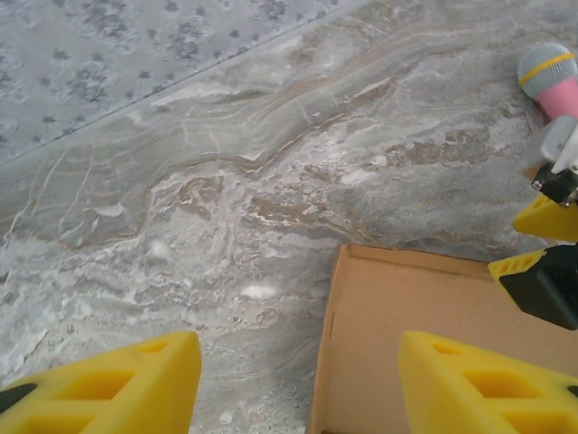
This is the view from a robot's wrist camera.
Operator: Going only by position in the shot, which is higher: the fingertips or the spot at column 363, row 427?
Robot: the fingertips
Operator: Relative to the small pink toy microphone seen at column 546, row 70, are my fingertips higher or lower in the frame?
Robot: lower
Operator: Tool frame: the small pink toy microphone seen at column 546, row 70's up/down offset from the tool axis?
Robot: up: 2.1 in
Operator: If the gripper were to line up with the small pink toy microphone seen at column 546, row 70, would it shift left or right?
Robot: right
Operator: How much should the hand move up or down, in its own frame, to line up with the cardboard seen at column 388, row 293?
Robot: down: 5.6 in
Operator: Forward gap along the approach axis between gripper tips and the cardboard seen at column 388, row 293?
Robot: 8.2 in
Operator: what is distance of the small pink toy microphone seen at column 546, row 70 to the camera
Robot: 14.3 in
